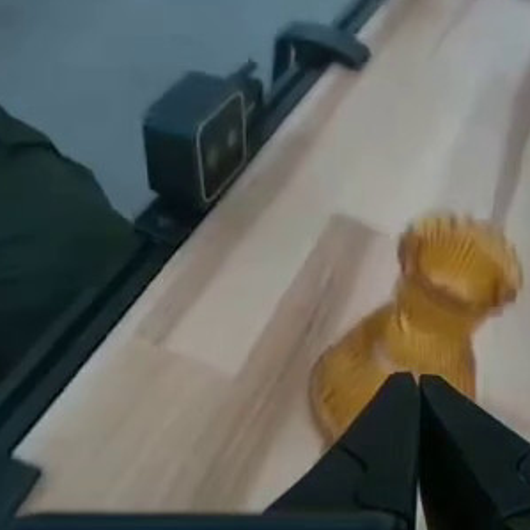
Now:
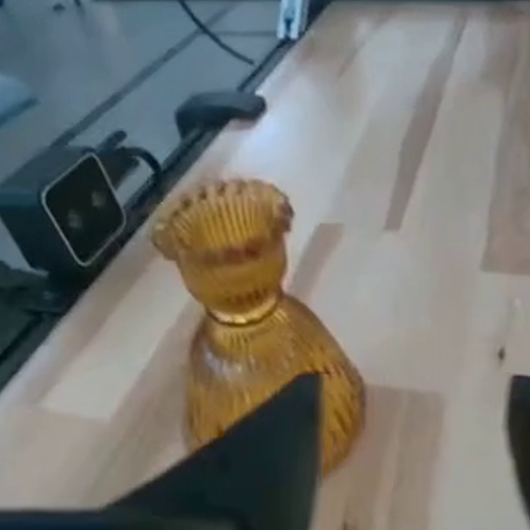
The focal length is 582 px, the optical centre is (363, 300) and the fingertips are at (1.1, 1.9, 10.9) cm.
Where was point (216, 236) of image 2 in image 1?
[444, 271]
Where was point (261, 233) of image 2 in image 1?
[483, 288]
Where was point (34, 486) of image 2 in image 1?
[166, 426]
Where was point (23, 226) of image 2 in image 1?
[164, 151]
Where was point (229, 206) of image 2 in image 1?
[462, 249]
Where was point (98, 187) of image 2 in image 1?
[235, 125]
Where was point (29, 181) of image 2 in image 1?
[186, 114]
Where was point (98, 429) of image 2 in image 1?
[224, 381]
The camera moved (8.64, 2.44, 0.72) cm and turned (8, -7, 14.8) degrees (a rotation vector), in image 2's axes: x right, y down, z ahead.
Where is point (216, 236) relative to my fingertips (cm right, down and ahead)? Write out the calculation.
Same point in image 1: (444, 271)
Lens distortion: small
Without the rotation = (444, 271) rotated by (-8, 7, -14.8) degrees = (518, 322)
Shift in x = 518 − 216 = 302 px
Pixels from centre = 518 − 363 = 155 px
Depth = (focal length × move right − pixels from centre × move ahead) / shift = (582 × 8.64 − 155 × 0.72) / 302 = (5028.48 − 111.6) / 302 = 4916.88 / 302 = 16.3 cm
Right of the camera = (x − centre x) × depth / focal length = (216 − 363) × 16.3 / 582 = -4.1 cm
Down from the camera = (y − centre y) × depth / focal length = (236 − 300) × 16.3 / 582 = -1.8 cm
From the fingertips = (right, down, depth) − fingertips = (-4.1, -1.8, 16.3) − (1.1, 1.9, 10.9) = (-5.2, -3.7, 5.4) cm
If I closed now, would that point be between the fingertips? no
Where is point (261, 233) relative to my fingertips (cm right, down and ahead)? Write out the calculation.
Same point in image 1: (483, 288)
Lens distortion: small
Without the rotation = (483, 288) rotated by (-8, 7, -14.8) degrees = (562, 329)
Shift in x = 562 − 261 = 301 px
Pixels from centre = 562 − 363 = 199 px
Depth = (focal length × move right − pixels from centre × move ahead) / shift = (582 × 8.64 − 199 × 0.72) / 301 = (5028.48 − 143.28) / 301 = 4885.2 / 301 = 16.2 cm
Right of the camera = (x − centre x) × depth / focal length = (261 − 363) × 16.2 / 582 = -2.8 cm
Down from the camera = (y − centre y) × depth / focal length = (233 − 300) × 16.2 / 582 = -1.9 cm
From the fingertips = (right, down, depth) − fingertips = (-2.8, -1.9, 16.2) − (1.1, 1.9, 10.9) = (-3.9, -3.8, 5.3) cm
If I closed now, would that point be between the fingertips? no
